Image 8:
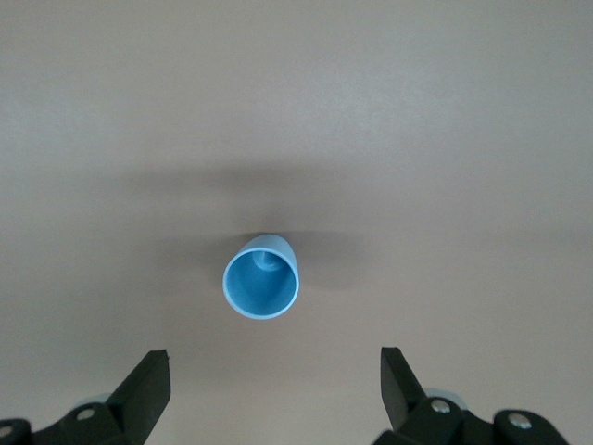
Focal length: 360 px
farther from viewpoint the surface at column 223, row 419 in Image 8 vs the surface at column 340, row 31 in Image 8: The surface at column 223, row 419 in Image 8.
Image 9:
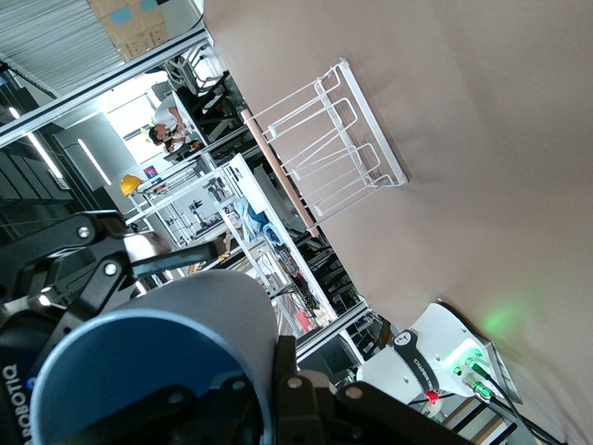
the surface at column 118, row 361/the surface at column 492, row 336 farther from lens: The surface at column 492, row 336.
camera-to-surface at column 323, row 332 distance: 1.540 metres.
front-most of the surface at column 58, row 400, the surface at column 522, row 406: The surface at column 58, row 400.
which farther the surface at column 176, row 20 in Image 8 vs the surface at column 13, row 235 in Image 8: The surface at column 13, row 235 in Image 8.
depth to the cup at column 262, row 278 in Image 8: 0.460 metres.
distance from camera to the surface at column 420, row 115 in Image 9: 0.497 metres.
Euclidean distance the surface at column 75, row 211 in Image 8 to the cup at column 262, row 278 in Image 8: 0.259 metres.
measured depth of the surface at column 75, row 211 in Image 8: 0.463 metres.
